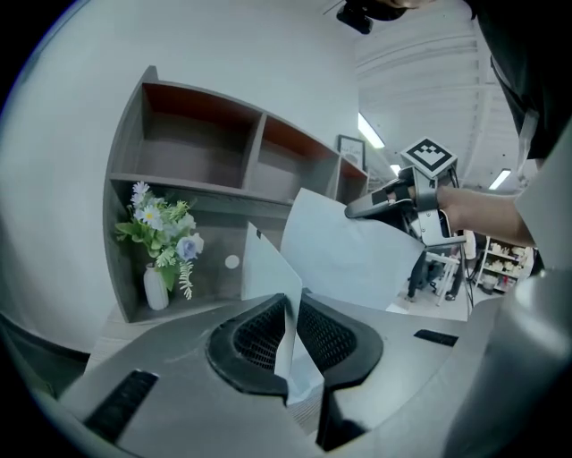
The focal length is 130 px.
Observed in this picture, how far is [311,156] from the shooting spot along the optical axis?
501 mm

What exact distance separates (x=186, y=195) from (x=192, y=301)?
1.047 feet

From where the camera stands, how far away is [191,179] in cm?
31.9

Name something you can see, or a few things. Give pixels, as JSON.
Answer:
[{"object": "thin cover", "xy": [265, 268]}, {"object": "sheet", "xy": [348, 255]}]

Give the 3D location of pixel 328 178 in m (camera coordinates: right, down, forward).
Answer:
(0.153, -0.194, 0.495)

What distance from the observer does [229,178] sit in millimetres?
379

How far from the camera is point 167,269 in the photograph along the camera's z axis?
0.21m

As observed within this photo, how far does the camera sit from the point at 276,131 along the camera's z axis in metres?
0.36

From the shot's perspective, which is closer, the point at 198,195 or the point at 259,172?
the point at 198,195

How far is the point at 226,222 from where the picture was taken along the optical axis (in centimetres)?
40.3

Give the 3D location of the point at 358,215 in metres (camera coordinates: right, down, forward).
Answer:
(0.117, -0.022, 0.211)

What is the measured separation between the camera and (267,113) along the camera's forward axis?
0.28 meters

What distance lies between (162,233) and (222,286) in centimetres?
29.1

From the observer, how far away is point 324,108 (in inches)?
20.99

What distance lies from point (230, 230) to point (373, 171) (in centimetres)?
489.5

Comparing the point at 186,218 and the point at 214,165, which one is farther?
the point at 214,165

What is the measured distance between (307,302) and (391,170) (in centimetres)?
496.0

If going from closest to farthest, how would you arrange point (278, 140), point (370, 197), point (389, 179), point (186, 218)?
point (370, 197) → point (186, 218) → point (278, 140) → point (389, 179)
